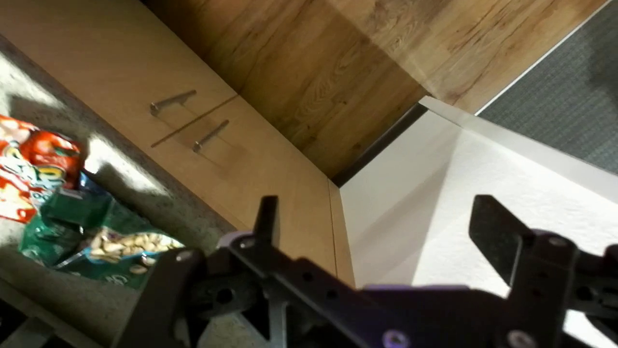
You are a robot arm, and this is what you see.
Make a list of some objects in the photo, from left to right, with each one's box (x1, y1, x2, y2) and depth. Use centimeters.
red snack bag: [0, 115, 81, 223]; 39.3 cm
wooden cabinet: [0, 0, 350, 276]; 66.8 cm
green snack bag: [19, 189, 183, 289]; 40.2 cm
dark gray carpet: [478, 0, 618, 174]; 122.0 cm

